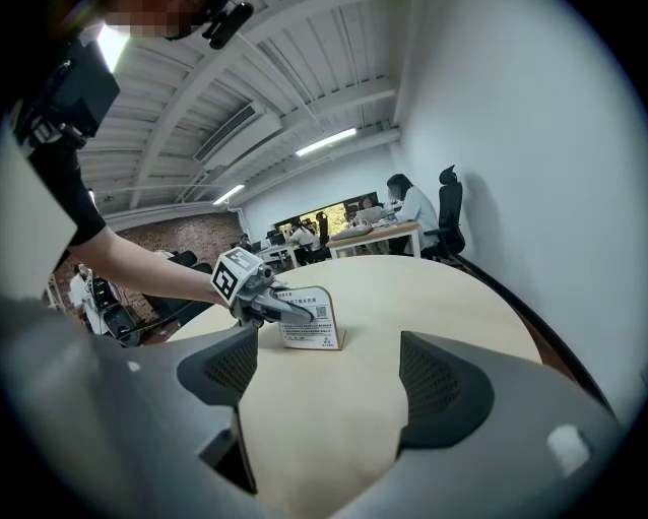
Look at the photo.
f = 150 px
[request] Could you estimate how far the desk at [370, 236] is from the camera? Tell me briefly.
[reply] Around 1.2 m.
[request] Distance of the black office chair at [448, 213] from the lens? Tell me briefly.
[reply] Roughly 1.3 m from the viewpoint.
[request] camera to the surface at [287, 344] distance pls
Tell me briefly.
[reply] It's roughly 0.3 m from the lens.
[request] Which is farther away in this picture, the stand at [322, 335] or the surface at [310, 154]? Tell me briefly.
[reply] The surface at [310, 154] is the farther one.
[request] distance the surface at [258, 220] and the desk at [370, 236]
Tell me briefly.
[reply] They're about 4.7 m apart.
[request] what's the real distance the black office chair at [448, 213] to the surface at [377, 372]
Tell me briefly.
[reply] Approximately 1.7 m.
